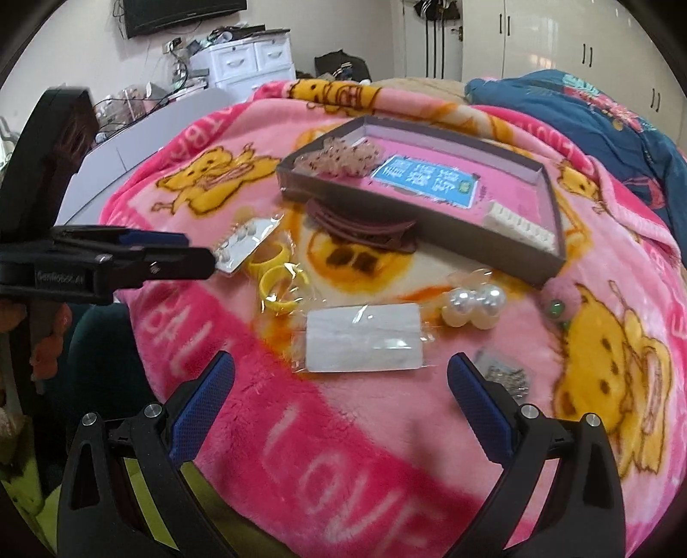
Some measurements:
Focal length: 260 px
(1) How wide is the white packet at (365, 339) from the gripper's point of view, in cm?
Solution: I'd estimate 4.0 centimetres.
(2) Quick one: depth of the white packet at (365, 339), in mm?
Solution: I'd say 153 millimetres.
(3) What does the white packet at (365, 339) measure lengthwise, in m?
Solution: About 0.071 metres, I think.
